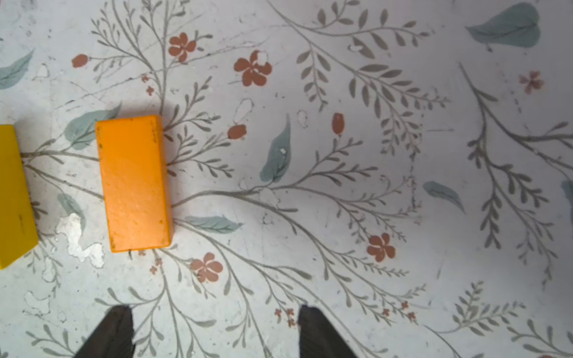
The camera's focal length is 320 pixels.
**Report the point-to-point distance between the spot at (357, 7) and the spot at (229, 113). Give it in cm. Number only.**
7.6

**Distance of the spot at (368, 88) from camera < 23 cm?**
Yes.

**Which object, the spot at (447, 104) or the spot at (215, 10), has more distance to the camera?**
spot at (447, 104)

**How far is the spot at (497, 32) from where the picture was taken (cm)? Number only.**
17.2

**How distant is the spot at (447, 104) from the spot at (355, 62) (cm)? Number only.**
4.9

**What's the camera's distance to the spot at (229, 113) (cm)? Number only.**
15.3

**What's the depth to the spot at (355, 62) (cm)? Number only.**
16.1

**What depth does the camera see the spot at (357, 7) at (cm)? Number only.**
15.6

